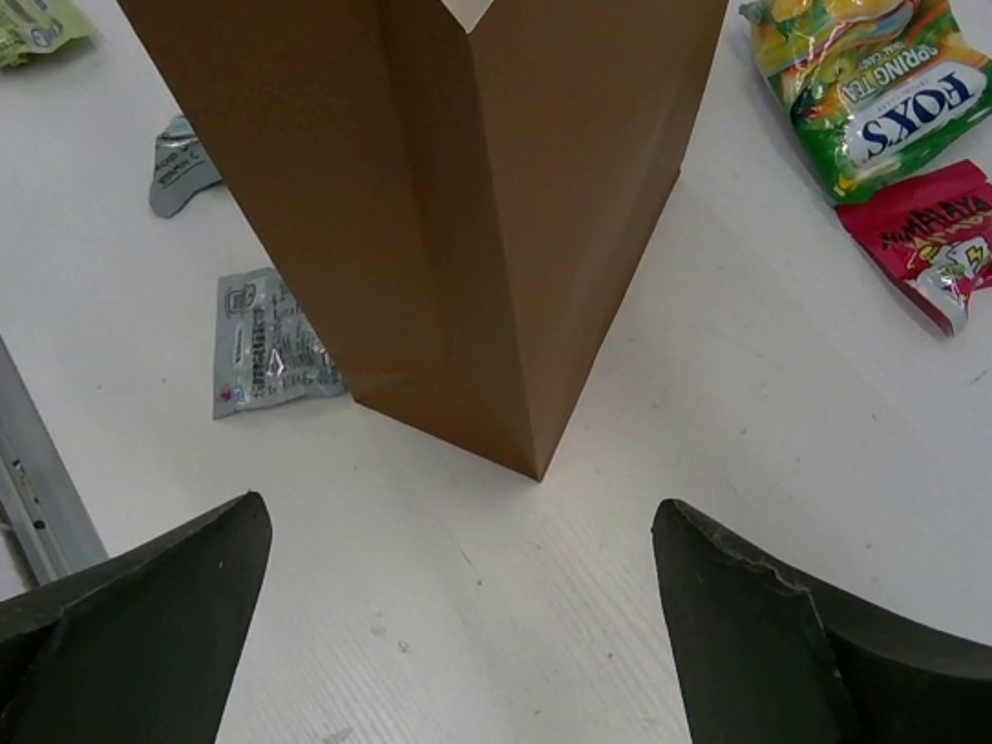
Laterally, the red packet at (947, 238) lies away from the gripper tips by 255 mm to the right.
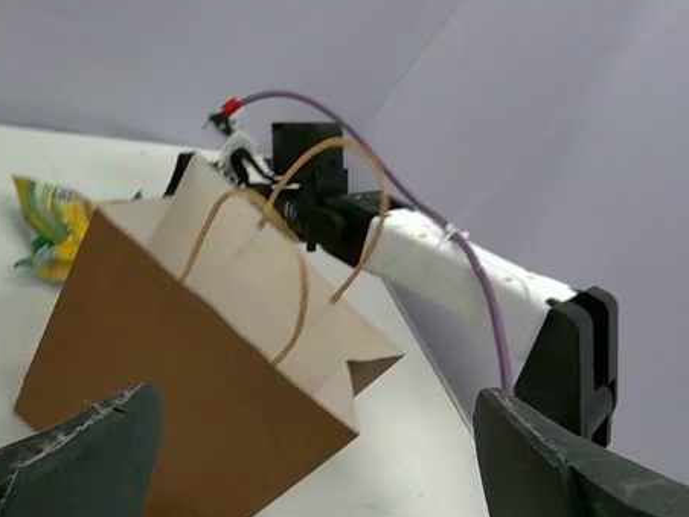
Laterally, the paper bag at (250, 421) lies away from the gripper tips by 53 mm to the left.
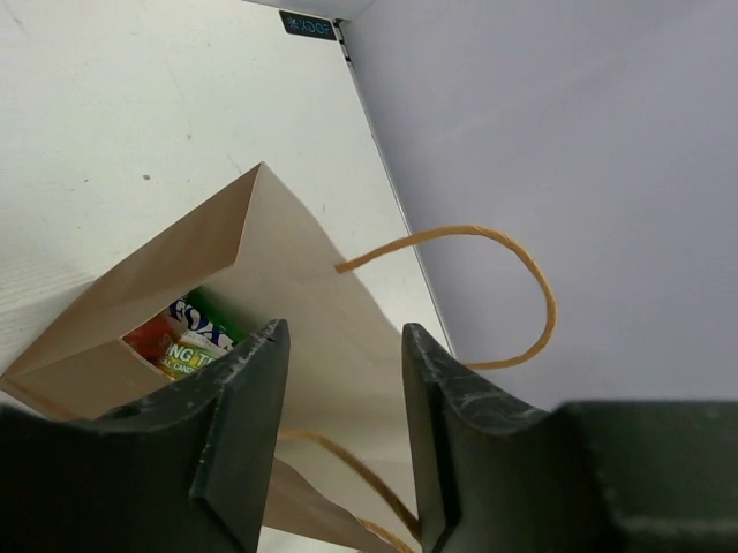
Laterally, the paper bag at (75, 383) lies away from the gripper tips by 140 mm to the left.
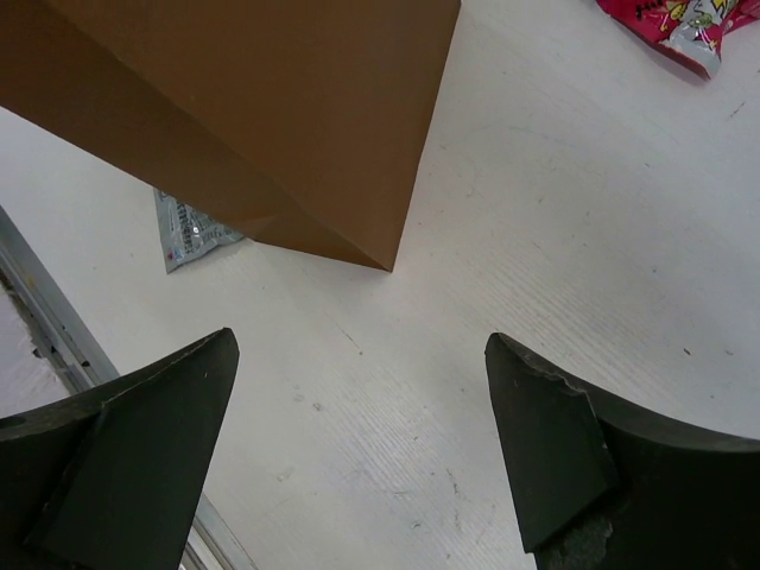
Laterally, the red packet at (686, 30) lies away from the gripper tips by 193 mm to the right.
